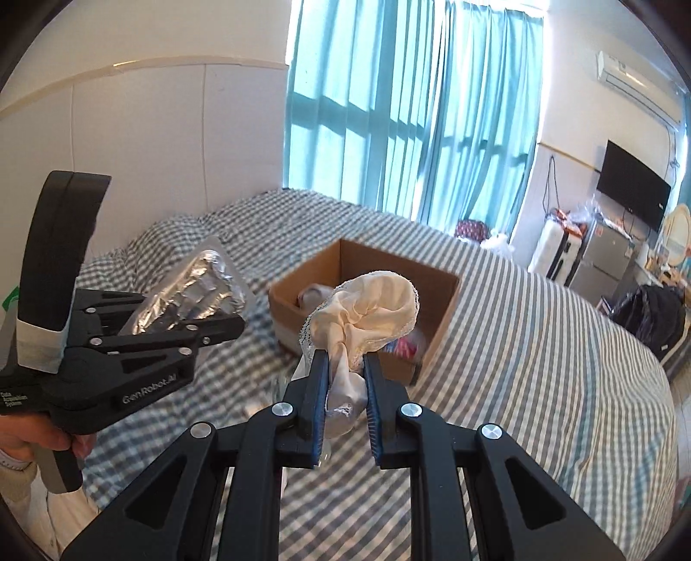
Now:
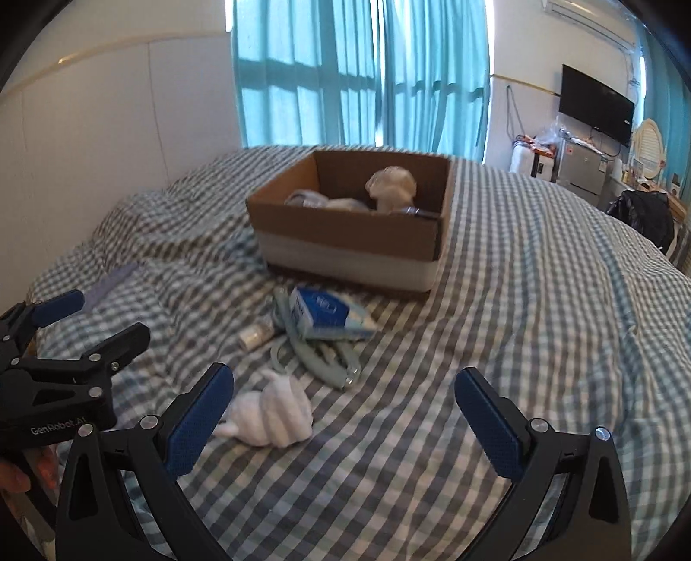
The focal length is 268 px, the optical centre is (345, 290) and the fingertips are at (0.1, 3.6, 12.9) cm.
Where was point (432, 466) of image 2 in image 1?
[356, 536]
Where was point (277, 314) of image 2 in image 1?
[278, 398]
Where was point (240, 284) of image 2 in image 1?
[252, 356]
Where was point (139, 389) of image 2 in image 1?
[159, 425]
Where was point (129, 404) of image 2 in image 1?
[151, 436]
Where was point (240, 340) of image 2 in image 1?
[245, 410]
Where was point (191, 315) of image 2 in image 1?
[208, 373]
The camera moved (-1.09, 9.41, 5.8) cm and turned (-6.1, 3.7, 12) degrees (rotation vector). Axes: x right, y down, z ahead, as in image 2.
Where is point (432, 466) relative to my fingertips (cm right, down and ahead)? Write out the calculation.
Match in image 1: (356, 536)
Lens distortion: too large to triangulate
Depth ≈ 14.2 cm
Right of the camera ≈ 5.8 cm
Down from the camera ≈ 11.6 cm
From the fingertips = (right, down, depth) − fingertips = (5.8, 11.6, 14.2) − (0.1, 3.6, 12.9) = (5.7, 8.0, 1.3) cm
Between the fingers? no
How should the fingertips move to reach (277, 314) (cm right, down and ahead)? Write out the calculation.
Match in image 1: (278, 398)
Lens distortion: too large to triangulate
Depth ≈ 25.7 cm
Right of the camera ≈ -6.7 cm
Down from the camera ≈ 2.4 cm
From the fingertips = (right, down, depth) − fingertips = (-6.7, 2.4, 25.7) − (0.1, 3.6, 12.9) = (-6.8, -1.2, 12.8) cm
Between the fingers? no
